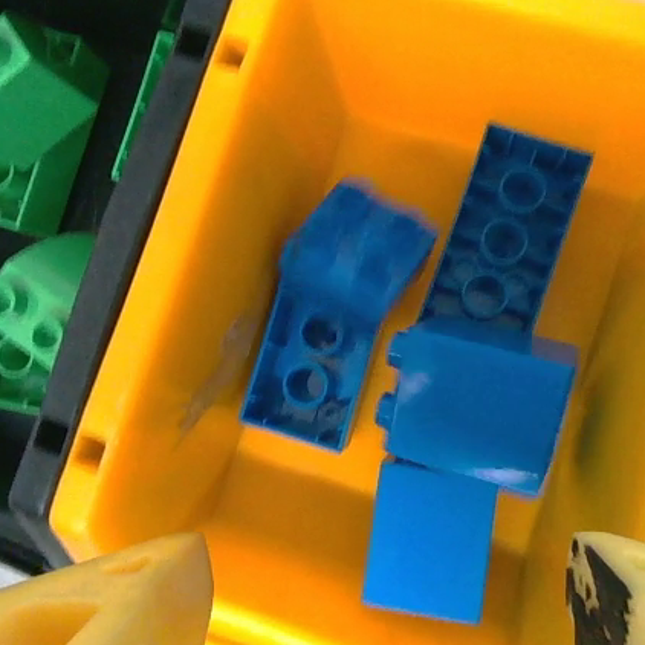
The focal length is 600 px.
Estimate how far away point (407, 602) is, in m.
0.155
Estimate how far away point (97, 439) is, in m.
0.125
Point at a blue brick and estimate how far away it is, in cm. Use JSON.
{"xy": [434, 518], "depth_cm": 15.7}
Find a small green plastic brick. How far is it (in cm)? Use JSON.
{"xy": [23, 84], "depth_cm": 16.2}
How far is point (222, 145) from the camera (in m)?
0.125
